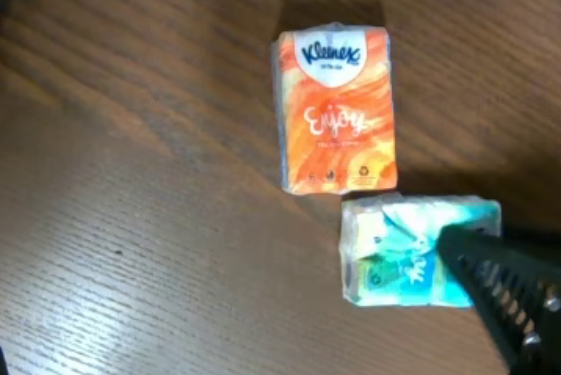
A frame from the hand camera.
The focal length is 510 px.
the orange Kleenex pack, width
Measure in centimetres. Number only.
5
Need to know how long the orange Kleenex pack is before moving on. Measure in centimetres. Number only.
8
Find the real distance, not the image one, between the packet seen at (395, 273) and the orange Kleenex pack seen at (332, 57). Measure in centimetres. Number only.
10
